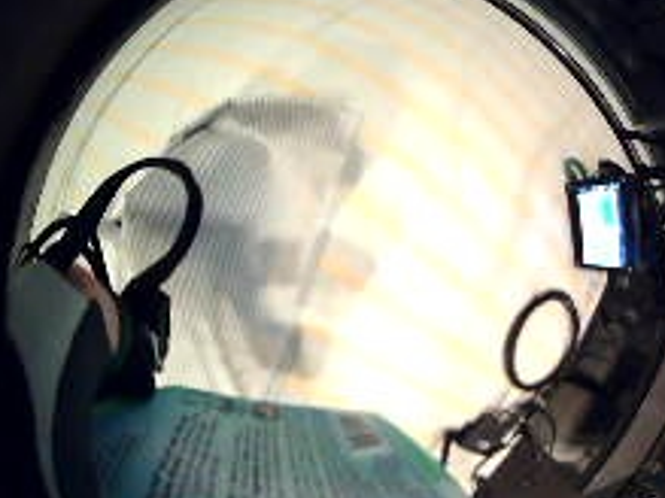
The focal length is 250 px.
Camera-to-point at (535, 232) range?

~0.230m

What's the camera's distance to the point at (371, 220)?

~0.232m

Guess how far the point at (441, 286) is from the lens.

~0.235m

Give me the direct distance from the point at (535, 232) to the point at (393, 265).

~0.187m

Range to the point at (393, 265)?

~0.233m

If I'm looking through this camera, how far away is the point at (411, 80)?

~0.229m

Report the depth value at the point at (262, 299).

~0.228m

